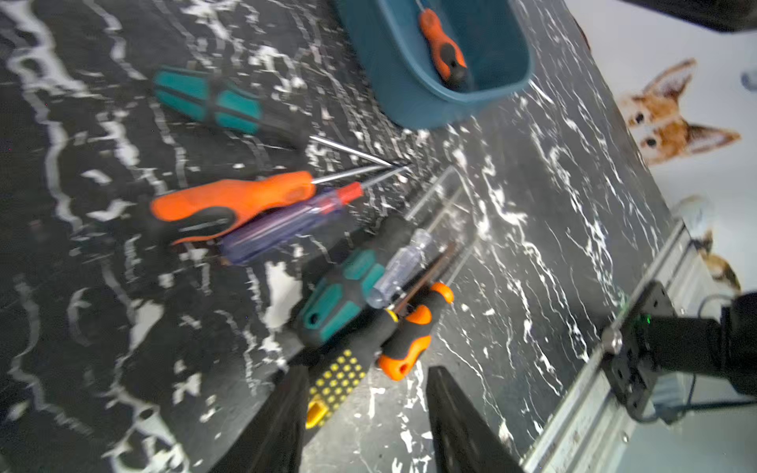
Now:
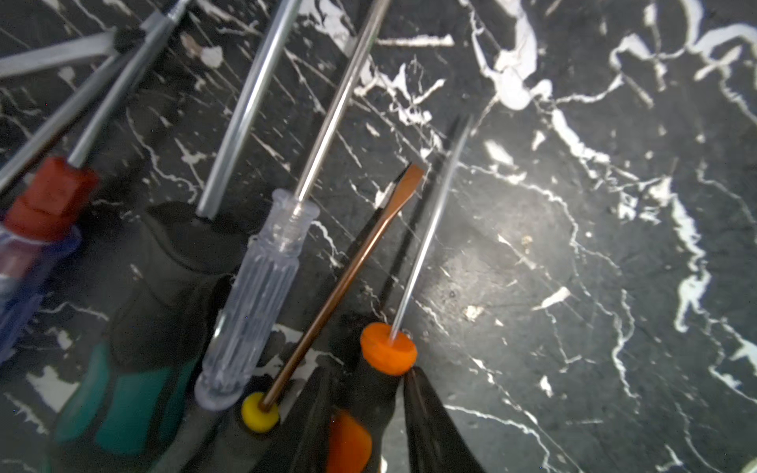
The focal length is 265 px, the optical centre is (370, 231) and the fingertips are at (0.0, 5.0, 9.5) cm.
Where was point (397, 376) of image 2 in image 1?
[446, 300]
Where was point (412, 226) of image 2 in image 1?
[451, 262]
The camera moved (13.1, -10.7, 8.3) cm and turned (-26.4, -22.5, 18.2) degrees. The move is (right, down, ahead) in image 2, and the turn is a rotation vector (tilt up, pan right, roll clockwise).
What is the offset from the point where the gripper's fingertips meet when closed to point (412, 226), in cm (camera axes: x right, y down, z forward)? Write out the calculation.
Same point in image 1: (451, 262)
Lens distortion: small
With the camera's turn undone = (451, 262) rotated by (26.4, 22.5, -18.2) degrees = (588, 69)
Disparity in x = 588 - 412 = 176 px
Pixels from centre = 588 - 370 = 218 px
Depth = (focal length × move right - pixels from centre × move ahead) / disparity = (265 × 13.1 - 218 × 8.3) / 176 = (3471.5 - 1809.4) / 176 = 1662.1 / 176 = 9.4 cm
Right of the camera = (x - centre x) × depth / focal length = (412 - 370) × 9.4 / 265 = 1.5 cm
Down from the camera = (y - centre y) × depth / focal length = (226 - 231) × 9.4 / 265 = -0.2 cm
From the fingertips = (right, down, depth) - fingertips = (1.5, -0.2, 9.4) - (0.0, 5.0, 9.5) = (1.5, -5.2, -0.1) cm
Between the fingers? no
